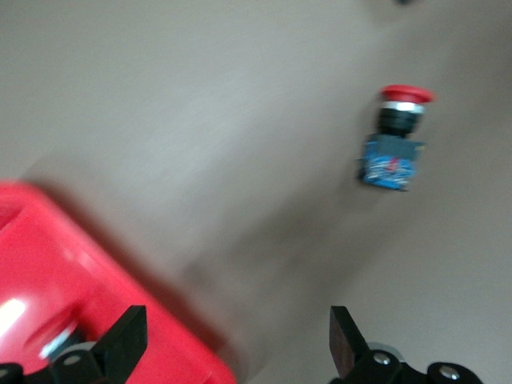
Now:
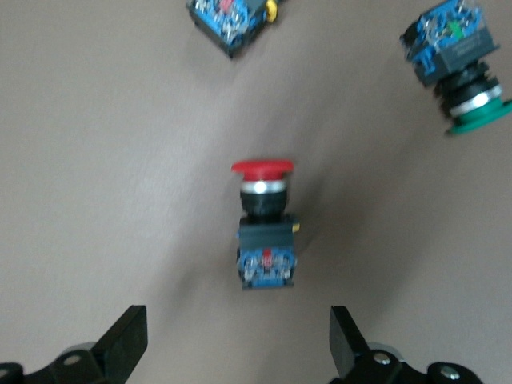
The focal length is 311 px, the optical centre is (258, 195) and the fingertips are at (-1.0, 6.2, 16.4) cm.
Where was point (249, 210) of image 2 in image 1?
[388, 123]
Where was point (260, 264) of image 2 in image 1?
[385, 168]
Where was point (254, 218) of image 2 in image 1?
[391, 130]
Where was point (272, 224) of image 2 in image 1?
[405, 138]
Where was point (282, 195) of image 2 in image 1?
[419, 118]
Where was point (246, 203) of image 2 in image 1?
[387, 117]
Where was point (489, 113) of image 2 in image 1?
out of view
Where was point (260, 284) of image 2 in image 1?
[378, 183]
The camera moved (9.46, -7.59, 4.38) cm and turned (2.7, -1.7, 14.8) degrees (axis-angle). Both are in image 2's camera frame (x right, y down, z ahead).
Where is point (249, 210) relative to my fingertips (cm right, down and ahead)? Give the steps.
Same point in image 1: (388, 123)
Lens distortion: small
With the camera's turn undone = (388, 123) rotated by (-2.7, 1.7, -14.8) degrees = (376, 106)
Parallax in x = 376 − 249 = 127 px
Pixels from centre = 376 − 258 = 118 px
Depth = (focal length × move right − pixels from centre × move ahead) ÷ parallax = (311 × 9.46 − 118 × 4.38) ÷ 127 = (2942.06 − 516.84) ÷ 127 = 2425.22 ÷ 127 = 19.1 cm
Right of the camera = (x − centre x) × depth ÷ focal length = (249 − 258) × 19.1 ÷ 311 = -0.6 cm
Down from the camera = (y − centre y) × depth ÷ focal length = (210 − 195) × 19.1 ÷ 311 = 0.9 cm
From the fingertips = (right, down, depth) − fingertips = (-0.6, 0.9, 19.1) − (-1.0, 6.2, 16.4) = (0.4, -5.3, 2.7) cm
Is that point where the fingertips would close? no
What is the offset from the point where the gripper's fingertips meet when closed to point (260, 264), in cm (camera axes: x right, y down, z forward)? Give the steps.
Same point in image 1: (385, 168)
Lens distortion: small
With the camera's turn undone = (385, 168) rotated by (-2.7, 1.7, -14.8) degrees = (386, 149)
Parallax in x = 386 − 260 = 126 px
Pixels from centre = 386 − 258 = 128 px
Depth = (focal length × move right − pixels from centre × move ahead) ÷ parallax = (311 × 9.46 − 128 × 4.38) ÷ 126 = (2942.06 − 560.64) ÷ 126 = 2381.42 ÷ 126 = 18.9 cm
Right of the camera = (x − centre x) × depth ÷ focal length = (260 − 258) × 18.9 ÷ 311 = 0.1 cm
Down from the camera = (y − centre y) × depth ÷ focal length = (264 − 195) × 18.9 ÷ 311 = 4.2 cm
From the fingertips = (right, down, depth) − fingertips = (0.1, 4.2, 18.9) − (-1.0, 6.2, 16.4) = (1.1, -2.0, 2.5) cm
Is that point where the fingertips would close? no
